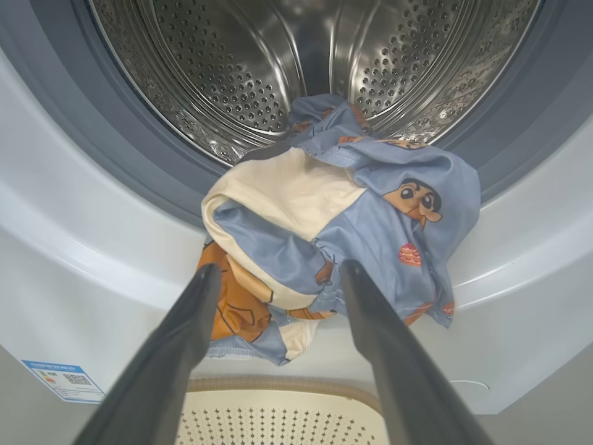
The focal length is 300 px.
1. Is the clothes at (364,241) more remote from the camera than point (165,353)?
yes
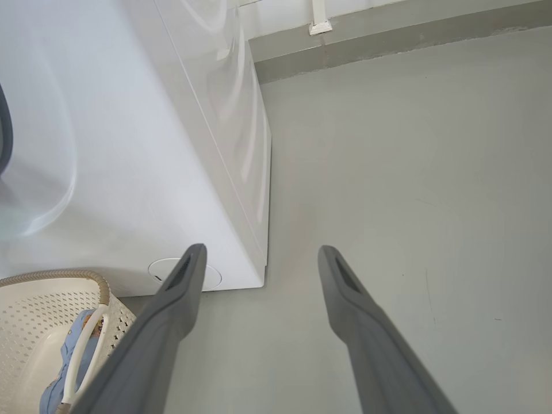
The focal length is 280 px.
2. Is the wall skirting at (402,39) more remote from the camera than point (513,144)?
yes
